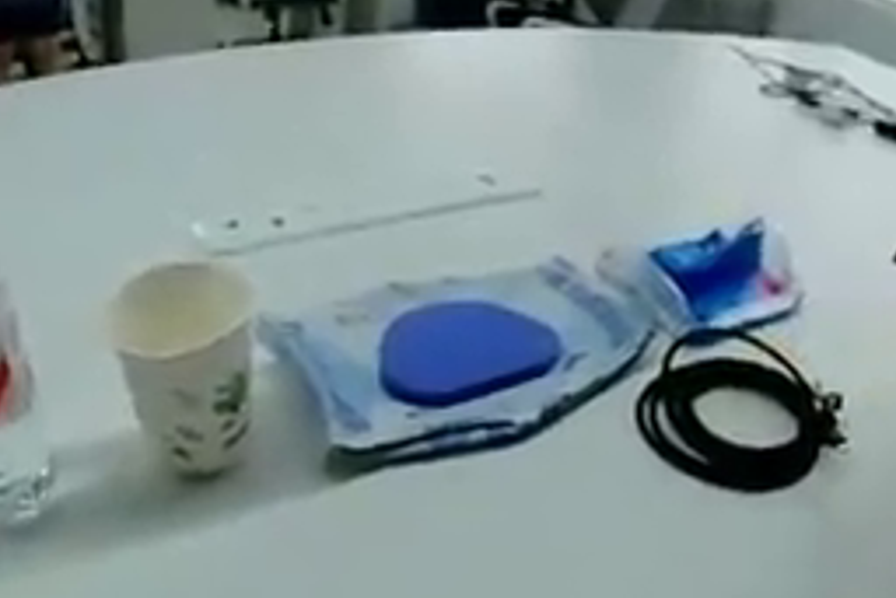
Input: If you scanned the image starting at its left edge, which would you reach last, the blue disc or the paper cup?
Output: the blue disc
Input: Which side of the paper cup, left or right from the camera's view, is farther from the blue disc for a hand to reach in?
Output: left
